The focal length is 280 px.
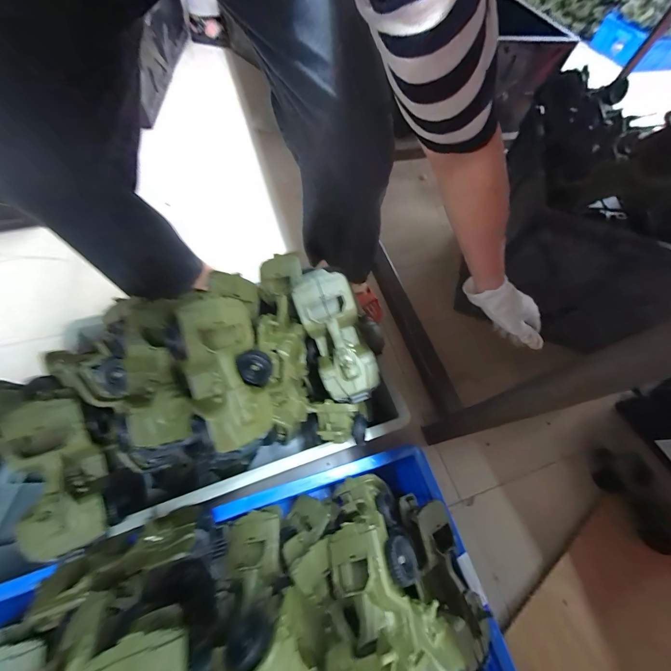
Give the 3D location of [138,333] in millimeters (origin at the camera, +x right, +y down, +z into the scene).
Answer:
(-232, -3, 333)

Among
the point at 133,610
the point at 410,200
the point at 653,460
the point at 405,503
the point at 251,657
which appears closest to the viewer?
the point at 251,657

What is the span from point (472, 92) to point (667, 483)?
882mm

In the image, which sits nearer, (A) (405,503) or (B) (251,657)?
(B) (251,657)

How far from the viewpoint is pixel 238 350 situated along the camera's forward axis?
0.34m

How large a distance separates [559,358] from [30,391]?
1.00 metres

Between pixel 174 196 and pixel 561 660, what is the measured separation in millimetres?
1984

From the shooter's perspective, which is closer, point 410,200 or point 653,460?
point 653,460

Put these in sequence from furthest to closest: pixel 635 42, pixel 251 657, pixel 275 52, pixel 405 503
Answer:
pixel 635 42
pixel 405 503
pixel 275 52
pixel 251 657

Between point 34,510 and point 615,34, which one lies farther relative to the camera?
point 615,34

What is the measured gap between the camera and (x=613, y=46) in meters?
1.69

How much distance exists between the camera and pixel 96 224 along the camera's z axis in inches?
17.43

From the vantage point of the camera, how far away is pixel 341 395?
0.40 metres

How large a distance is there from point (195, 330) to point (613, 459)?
851mm

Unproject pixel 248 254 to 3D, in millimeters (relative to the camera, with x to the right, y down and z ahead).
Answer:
(-515, -481, 1673)

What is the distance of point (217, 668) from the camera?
0.26 metres

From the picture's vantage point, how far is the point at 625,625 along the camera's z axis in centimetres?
48.9

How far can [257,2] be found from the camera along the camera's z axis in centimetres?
32.4

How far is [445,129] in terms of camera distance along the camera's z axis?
0.856 ft

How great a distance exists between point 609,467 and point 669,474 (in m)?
0.17

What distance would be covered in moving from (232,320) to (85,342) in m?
0.37

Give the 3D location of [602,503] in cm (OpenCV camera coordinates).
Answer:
(55.0, 34.5, 58.3)

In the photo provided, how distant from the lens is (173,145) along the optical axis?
4.773 feet
